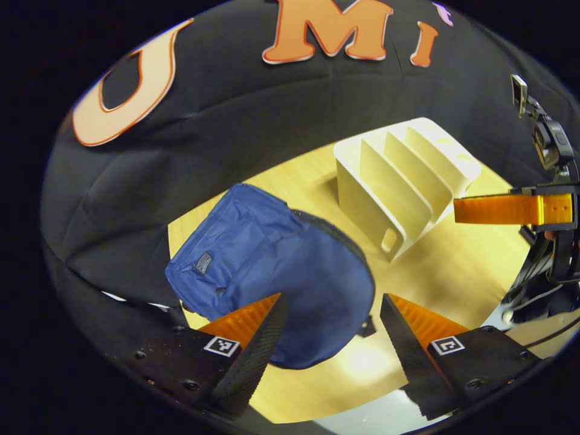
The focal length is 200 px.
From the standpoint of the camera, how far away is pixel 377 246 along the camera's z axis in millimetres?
372

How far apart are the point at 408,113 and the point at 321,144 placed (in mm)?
354

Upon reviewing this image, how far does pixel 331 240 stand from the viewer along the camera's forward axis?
0.337 meters

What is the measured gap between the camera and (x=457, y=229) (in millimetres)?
343

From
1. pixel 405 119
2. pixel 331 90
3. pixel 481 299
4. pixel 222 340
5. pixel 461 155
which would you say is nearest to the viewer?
pixel 222 340

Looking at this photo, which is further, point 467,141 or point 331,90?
point 467,141

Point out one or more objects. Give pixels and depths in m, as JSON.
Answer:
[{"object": "bookshelf", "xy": [401, 181], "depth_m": 0.313}, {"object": "apparently flap-covered schoolbag", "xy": [268, 272], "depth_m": 0.340}]

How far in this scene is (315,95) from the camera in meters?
0.411

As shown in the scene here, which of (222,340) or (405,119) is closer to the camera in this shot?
(222,340)

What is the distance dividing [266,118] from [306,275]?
16.37 inches

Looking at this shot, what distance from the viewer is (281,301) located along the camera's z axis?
13.6 cm

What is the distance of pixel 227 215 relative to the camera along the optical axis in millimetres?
404

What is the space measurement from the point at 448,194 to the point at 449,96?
0.515 m

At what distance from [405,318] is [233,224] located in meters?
0.366

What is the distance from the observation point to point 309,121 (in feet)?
1.603

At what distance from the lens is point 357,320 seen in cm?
25.7

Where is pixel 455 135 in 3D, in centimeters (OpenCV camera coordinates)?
(76.0, -47.0, 58.6)

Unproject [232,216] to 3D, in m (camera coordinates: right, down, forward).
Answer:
(-0.125, -0.003, 0.403)
